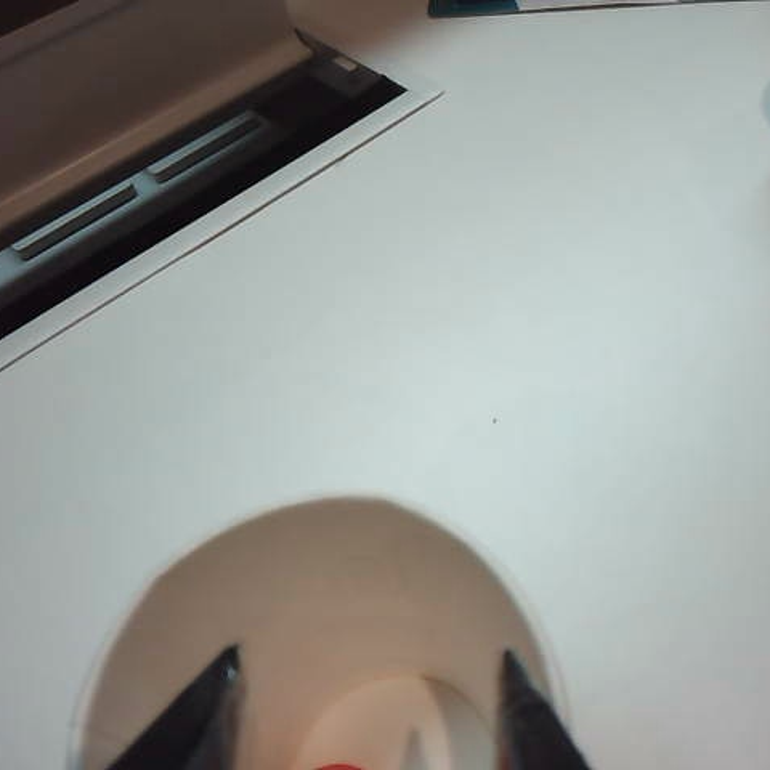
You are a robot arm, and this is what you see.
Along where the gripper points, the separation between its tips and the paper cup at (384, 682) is 6.1 centimeters.
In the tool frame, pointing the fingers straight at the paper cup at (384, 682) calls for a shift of 0.5 centimeters left and 7.6 centimeters down.
